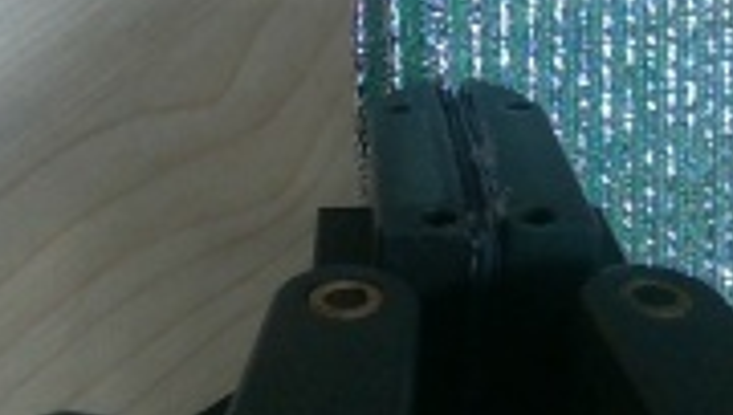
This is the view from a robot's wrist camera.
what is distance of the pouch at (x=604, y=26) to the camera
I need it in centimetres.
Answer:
Roughly 16.2 centimetres from the viewpoint.
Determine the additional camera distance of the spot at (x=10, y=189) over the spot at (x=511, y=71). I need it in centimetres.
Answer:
That's about 3.6 centimetres.
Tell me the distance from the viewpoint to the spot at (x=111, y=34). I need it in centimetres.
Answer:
It's 18.7 centimetres away.
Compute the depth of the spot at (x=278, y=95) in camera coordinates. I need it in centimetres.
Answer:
About 19.8 centimetres.
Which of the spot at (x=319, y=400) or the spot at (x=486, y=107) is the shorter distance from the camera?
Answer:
Pretty sure it's the spot at (x=319, y=400).
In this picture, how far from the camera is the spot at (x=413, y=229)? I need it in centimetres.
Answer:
About 8.3 centimetres from the camera.
